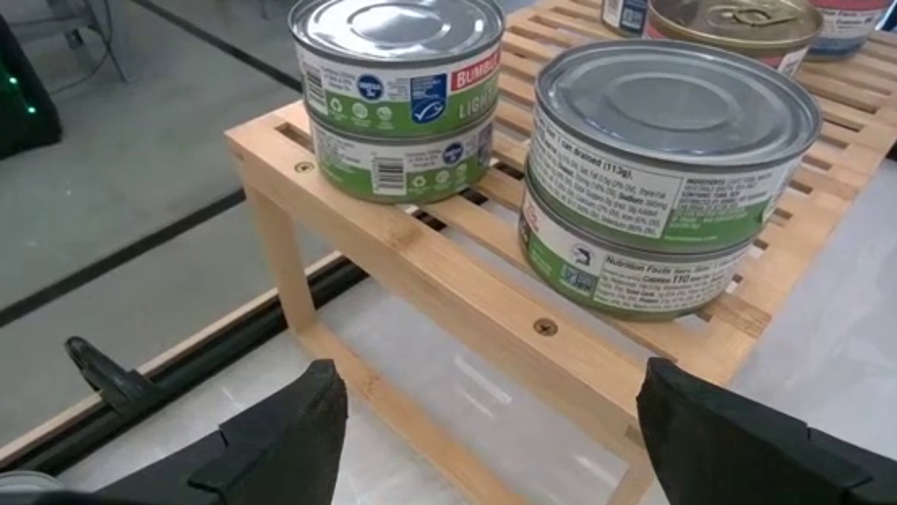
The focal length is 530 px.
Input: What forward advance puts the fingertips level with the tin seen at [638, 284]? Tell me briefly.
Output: Something like 66 mm.
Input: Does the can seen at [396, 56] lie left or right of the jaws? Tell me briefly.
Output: From what I can see, left.
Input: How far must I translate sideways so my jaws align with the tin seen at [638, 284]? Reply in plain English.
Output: Roughly 53 mm to the right for the tin seen at [638, 284].
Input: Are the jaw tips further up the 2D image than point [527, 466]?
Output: Yes.
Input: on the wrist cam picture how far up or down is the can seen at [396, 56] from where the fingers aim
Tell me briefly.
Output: Looks like 72 mm up.
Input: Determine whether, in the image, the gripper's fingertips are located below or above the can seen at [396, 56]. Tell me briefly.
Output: In the image, the gripper's fingertips are below the can seen at [396, 56].
